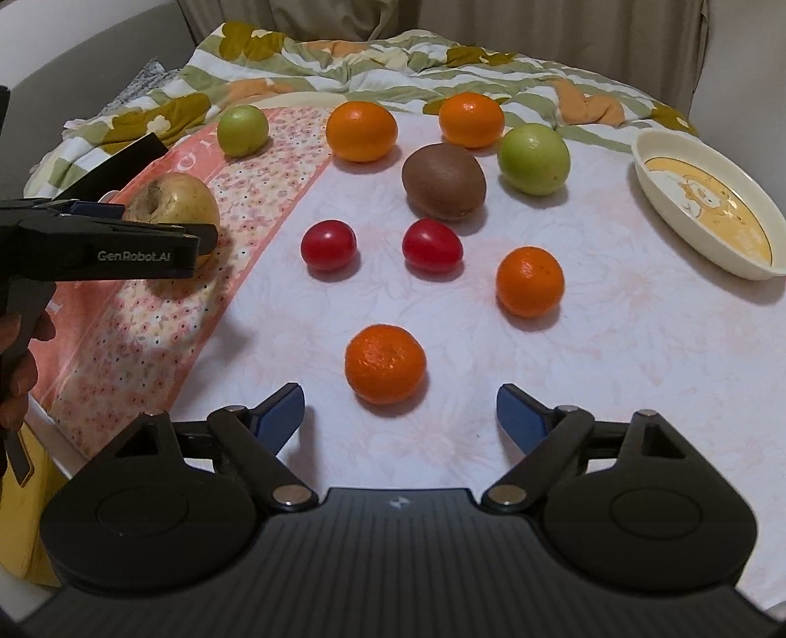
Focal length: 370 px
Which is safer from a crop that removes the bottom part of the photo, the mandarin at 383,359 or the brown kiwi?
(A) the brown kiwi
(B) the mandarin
A
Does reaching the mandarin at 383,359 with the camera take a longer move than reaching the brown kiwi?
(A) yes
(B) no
B
